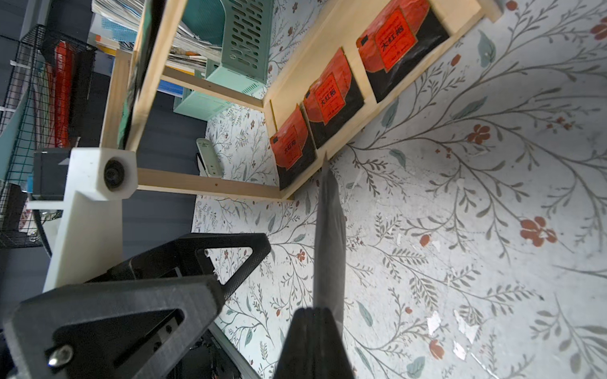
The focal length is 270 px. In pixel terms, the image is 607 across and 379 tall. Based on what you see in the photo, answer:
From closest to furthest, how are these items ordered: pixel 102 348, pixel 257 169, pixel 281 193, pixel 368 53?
pixel 102 348 → pixel 368 53 → pixel 281 193 → pixel 257 169

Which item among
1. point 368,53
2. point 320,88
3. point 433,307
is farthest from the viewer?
point 320,88

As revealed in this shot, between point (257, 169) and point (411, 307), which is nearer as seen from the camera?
point (411, 307)

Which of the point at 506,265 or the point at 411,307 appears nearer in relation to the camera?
the point at 506,265

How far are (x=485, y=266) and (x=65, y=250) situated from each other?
0.900 ft

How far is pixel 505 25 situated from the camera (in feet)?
0.65

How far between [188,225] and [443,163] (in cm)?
72.7

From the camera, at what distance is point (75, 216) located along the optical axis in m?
0.17

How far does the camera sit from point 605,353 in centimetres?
15.0

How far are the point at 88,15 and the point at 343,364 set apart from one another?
34.46 inches

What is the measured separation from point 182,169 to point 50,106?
316 mm

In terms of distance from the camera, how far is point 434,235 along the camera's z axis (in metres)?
0.23

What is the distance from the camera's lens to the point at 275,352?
0.40 m

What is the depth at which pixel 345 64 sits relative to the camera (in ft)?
0.99

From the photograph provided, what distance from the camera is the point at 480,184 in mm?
205

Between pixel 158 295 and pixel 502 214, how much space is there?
0.22 m

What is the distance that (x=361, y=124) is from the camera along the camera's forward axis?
0.28 meters

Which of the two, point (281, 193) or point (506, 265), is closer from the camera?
point (506, 265)

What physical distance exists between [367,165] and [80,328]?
0.829 ft

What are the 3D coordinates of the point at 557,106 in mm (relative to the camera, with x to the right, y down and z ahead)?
(172, -53, 171)

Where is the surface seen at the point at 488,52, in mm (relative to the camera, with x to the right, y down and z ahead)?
(151, -104, 206)

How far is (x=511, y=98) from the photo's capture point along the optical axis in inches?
7.54

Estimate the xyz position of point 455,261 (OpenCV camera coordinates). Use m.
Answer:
(0.122, 0.053, 0.216)
